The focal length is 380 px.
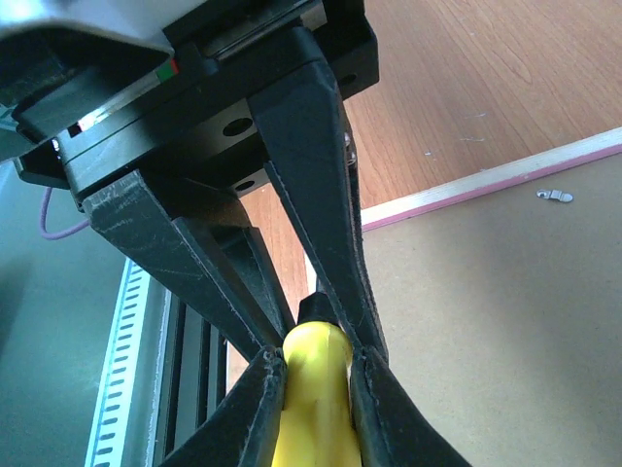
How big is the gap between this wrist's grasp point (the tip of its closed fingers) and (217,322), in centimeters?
2.9

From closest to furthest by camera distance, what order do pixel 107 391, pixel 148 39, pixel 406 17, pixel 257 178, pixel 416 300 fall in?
pixel 148 39 < pixel 257 178 < pixel 416 300 < pixel 107 391 < pixel 406 17

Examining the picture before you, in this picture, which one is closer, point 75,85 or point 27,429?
point 75,85

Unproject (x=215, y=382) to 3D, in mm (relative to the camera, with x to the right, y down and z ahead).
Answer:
(-80, 127, 318)

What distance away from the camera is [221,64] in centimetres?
9.0

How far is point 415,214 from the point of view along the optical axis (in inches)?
12.66

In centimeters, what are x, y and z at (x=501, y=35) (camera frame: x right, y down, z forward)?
(20.7, -21.2, 40.6)

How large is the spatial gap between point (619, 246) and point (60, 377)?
500 millimetres

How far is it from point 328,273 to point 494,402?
19.9 centimetres

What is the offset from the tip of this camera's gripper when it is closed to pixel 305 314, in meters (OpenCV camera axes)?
(-0.003, -0.009, 0.013)

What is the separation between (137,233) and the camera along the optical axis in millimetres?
96

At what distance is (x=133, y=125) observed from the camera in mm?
92

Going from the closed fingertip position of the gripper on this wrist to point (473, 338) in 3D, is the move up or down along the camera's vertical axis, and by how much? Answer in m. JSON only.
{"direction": "down", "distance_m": 0.039}

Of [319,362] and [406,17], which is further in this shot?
[406,17]

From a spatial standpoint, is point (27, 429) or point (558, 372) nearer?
point (558, 372)

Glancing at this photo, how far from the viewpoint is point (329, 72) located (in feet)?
0.29

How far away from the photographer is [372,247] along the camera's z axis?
0.32 meters

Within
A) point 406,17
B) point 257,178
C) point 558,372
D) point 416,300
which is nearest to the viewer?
point 257,178

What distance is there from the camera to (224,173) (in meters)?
0.14

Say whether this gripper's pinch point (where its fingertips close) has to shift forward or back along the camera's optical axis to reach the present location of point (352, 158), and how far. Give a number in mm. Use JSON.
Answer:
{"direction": "forward", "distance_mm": 32}

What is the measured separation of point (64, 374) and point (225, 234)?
1.207 ft

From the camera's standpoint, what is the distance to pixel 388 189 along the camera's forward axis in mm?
357

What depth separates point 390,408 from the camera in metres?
0.06

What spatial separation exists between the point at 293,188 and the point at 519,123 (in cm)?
32.7

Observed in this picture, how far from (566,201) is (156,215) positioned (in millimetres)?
295

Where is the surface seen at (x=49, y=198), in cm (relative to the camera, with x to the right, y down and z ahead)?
(-40.1, -5.0, 57.7)

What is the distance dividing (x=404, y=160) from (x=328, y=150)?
29.7 centimetres
